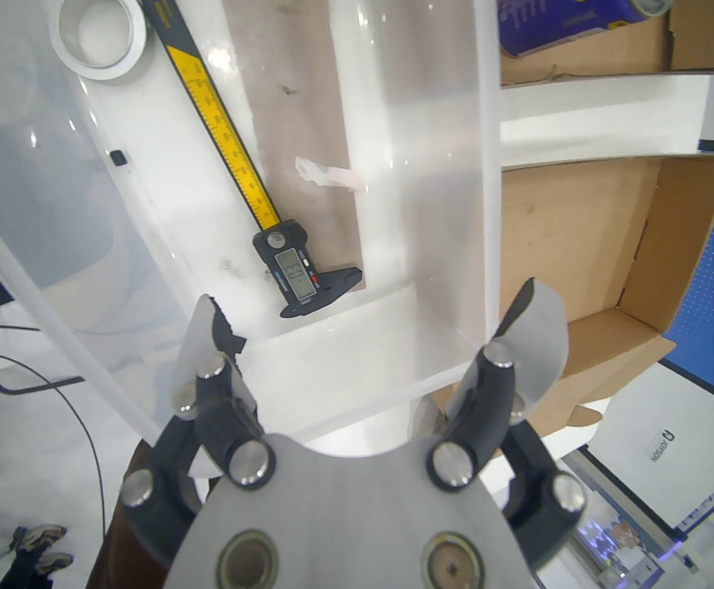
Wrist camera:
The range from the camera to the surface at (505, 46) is 18 cm.
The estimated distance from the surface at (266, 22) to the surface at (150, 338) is 20 cm.
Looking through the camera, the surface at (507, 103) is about 20 cm away.
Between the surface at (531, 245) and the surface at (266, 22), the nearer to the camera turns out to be the surface at (266, 22).
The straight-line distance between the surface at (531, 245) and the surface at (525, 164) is 8 cm.
